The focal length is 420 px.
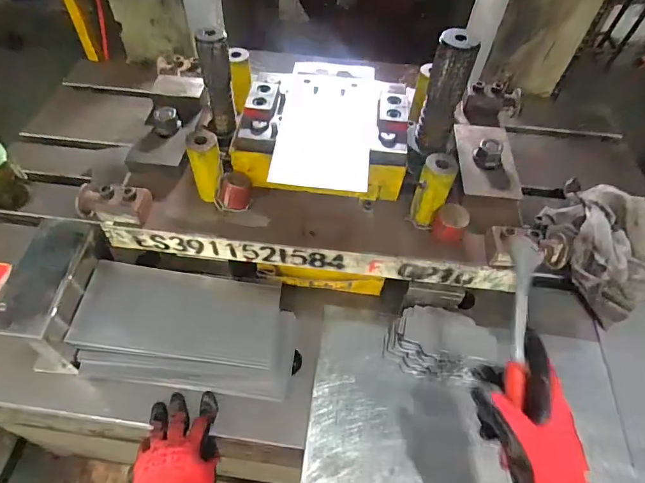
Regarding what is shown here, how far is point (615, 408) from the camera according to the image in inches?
23.26

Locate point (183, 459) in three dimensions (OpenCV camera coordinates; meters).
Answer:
(-0.149, 0.232, 0.444)

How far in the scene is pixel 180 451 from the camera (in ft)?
1.477

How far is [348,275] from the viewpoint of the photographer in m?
0.633

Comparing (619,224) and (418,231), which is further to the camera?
(619,224)

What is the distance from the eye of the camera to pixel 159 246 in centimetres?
58.4

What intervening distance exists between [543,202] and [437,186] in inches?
15.08

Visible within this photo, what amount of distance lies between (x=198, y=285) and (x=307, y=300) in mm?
172

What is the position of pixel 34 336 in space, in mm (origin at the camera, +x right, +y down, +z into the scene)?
(-328, 108, 467)

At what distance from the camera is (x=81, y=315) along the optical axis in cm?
53.4

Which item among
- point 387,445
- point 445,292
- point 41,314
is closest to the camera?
point 41,314

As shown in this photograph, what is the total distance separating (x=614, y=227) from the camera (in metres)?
0.718

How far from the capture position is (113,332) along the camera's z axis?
56.4 centimetres

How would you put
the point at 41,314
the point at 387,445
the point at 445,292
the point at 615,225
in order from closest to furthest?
1. the point at 41,314
2. the point at 387,445
3. the point at 445,292
4. the point at 615,225

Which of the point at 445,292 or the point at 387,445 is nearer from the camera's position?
the point at 387,445

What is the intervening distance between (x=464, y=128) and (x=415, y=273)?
271mm

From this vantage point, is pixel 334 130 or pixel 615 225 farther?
pixel 615 225

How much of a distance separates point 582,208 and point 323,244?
0.477 metres

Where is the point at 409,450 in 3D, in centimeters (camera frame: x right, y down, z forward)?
(10.8, 26.3, 53.6)

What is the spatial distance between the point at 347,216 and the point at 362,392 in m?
0.241

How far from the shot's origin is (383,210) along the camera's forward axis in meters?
0.597

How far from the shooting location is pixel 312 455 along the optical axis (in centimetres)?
52.6

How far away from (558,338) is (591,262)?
0.139 meters
